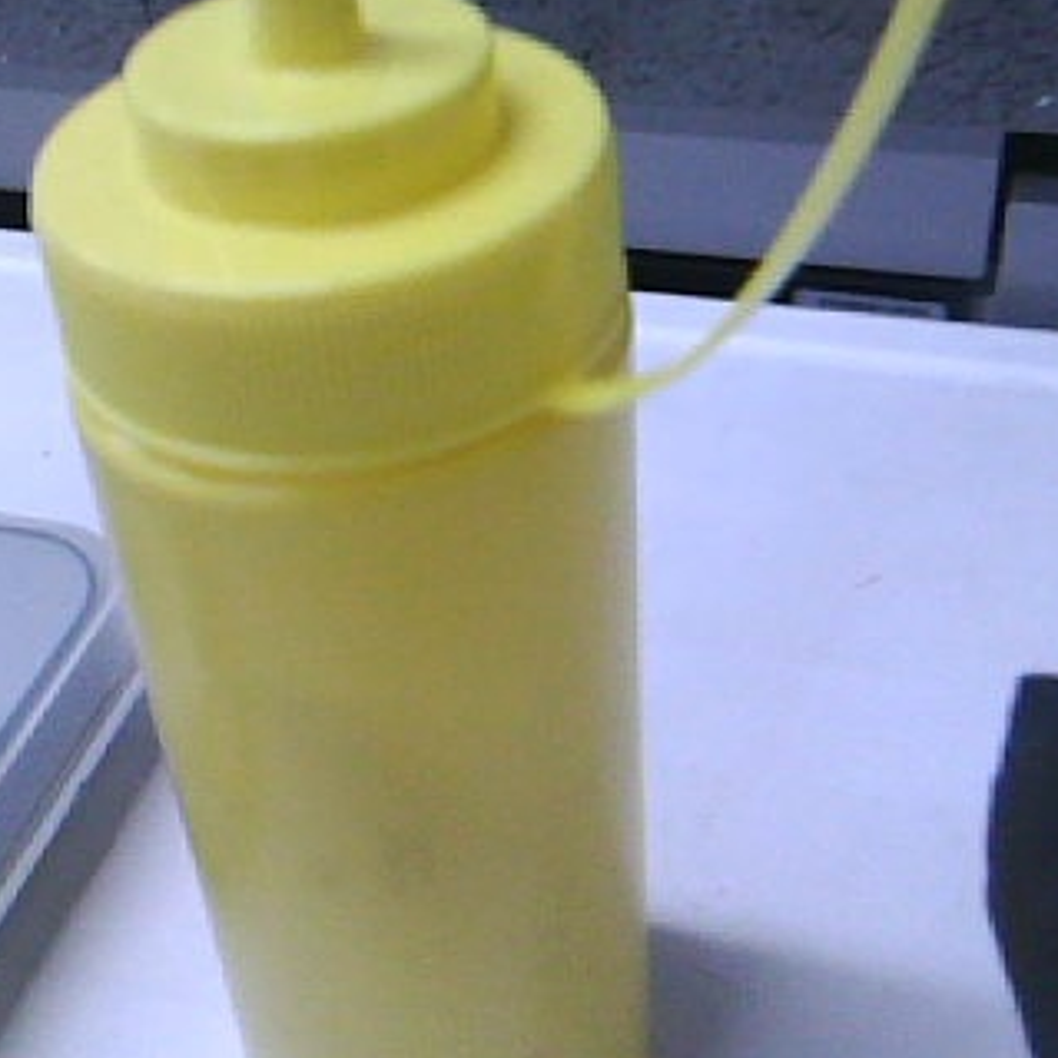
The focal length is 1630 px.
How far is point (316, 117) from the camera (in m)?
0.150
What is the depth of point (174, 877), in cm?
29.6
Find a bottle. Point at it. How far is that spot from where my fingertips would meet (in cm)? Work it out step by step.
Where the fingertips would meet: at (489, 808), depth ≈ 11.7 cm
Bottle: at (330, 223), depth ≈ 15.0 cm
Forward = object depth - fingertip depth = 15.0 - 11.7 = 3.3 cm
Right of the fingertips ≈ -1.4 cm
Down from the fingertips ≈ -4.5 cm
Distance = √(forward² + right² + down²) = √(3.3² + (-1.4)² + (-4.5)²) = 5.8 cm
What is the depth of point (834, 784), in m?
0.300
